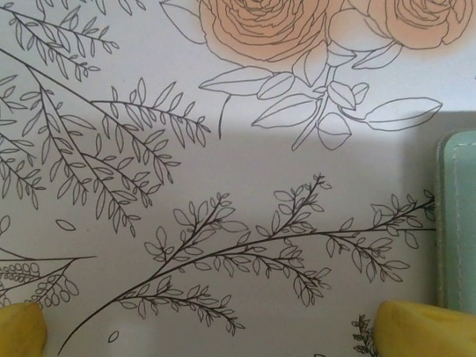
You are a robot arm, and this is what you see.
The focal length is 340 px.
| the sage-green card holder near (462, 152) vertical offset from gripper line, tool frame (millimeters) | up by 44 |
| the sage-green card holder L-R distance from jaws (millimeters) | right by 60 |
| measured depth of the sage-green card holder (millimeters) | 83 |
